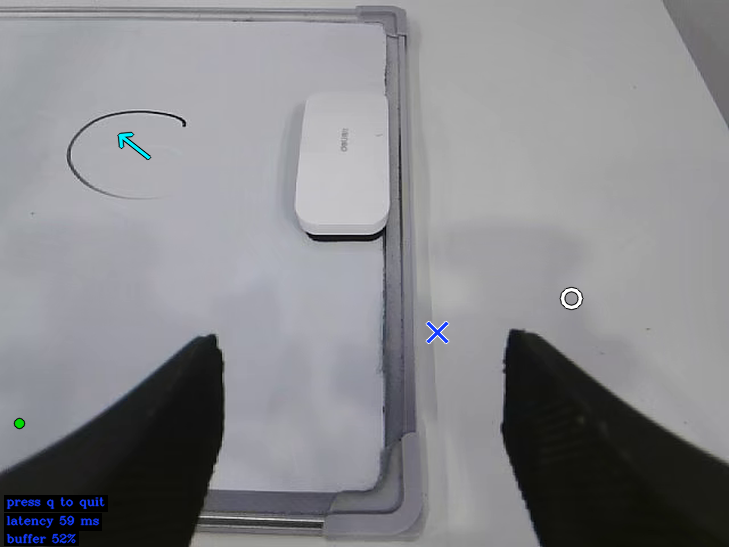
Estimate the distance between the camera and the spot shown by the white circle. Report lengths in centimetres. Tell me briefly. About 35.7cm.
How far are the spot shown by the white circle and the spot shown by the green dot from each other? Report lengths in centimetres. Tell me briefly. About 32.7cm apart.
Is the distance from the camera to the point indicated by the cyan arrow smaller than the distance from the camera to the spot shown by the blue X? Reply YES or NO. NO
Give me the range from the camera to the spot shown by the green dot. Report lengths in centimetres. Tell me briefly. Roughly 30.2cm from the viewpoint.
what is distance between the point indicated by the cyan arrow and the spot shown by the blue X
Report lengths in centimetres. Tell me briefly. About 28.8cm, straight-line.
